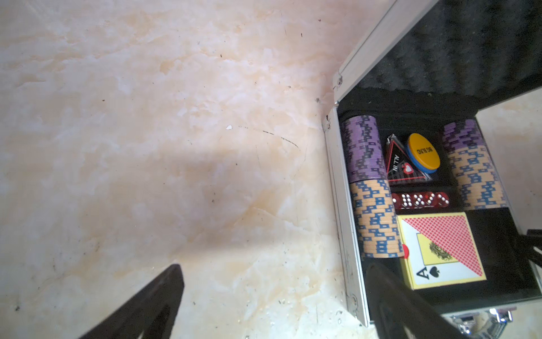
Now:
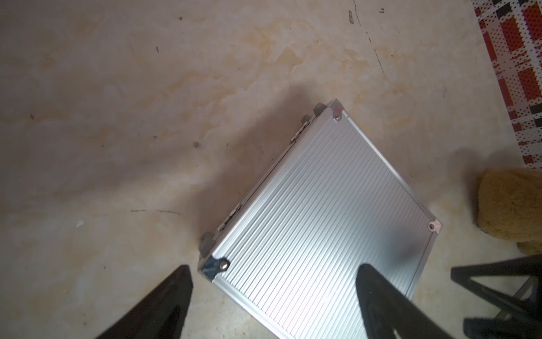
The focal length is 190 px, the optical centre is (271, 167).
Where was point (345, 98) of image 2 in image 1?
hidden
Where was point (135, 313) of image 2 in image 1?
on the gripper
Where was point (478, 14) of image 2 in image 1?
out of view
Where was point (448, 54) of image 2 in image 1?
out of view
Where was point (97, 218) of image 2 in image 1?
[240, 127]
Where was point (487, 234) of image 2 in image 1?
out of view
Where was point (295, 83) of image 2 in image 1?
hidden
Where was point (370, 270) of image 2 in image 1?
on the gripper
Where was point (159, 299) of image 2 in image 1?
on the gripper
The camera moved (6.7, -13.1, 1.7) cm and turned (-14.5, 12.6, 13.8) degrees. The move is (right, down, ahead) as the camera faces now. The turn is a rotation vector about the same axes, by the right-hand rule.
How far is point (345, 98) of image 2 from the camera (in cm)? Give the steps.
In image 1: hidden, so can't triangulate
Depth ≈ 29.4 cm
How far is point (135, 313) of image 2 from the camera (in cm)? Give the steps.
In image 1: it moves with the camera, so can't triangulate
Depth ≈ 6.5 cm
